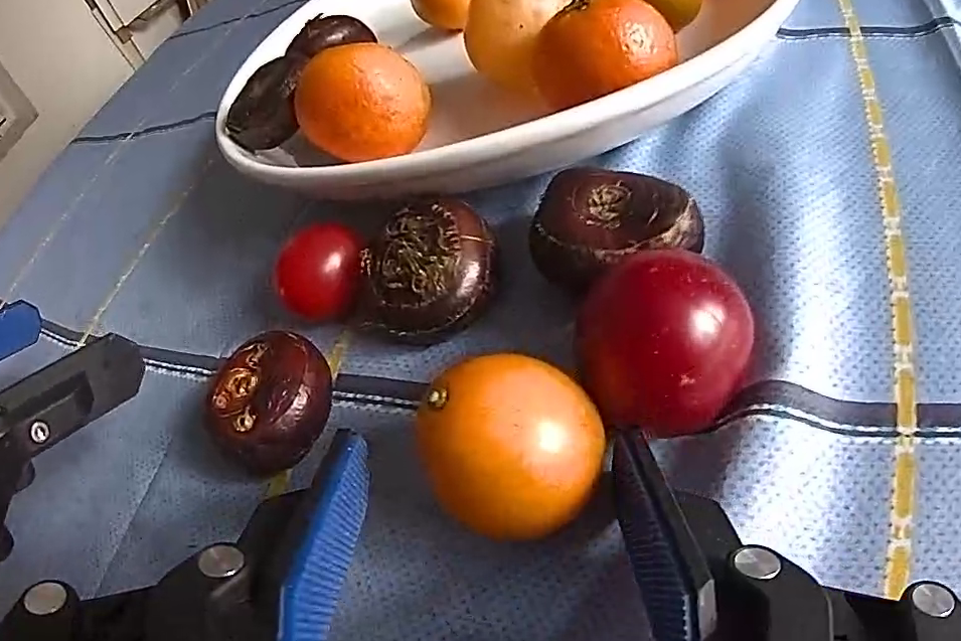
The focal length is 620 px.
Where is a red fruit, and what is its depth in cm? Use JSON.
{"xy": [664, 330], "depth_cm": 11.3}
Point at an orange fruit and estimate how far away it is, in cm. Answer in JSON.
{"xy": [507, 435], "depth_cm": 10.7}
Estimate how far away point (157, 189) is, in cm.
32.0
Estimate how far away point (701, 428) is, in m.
0.120
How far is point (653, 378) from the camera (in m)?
0.113
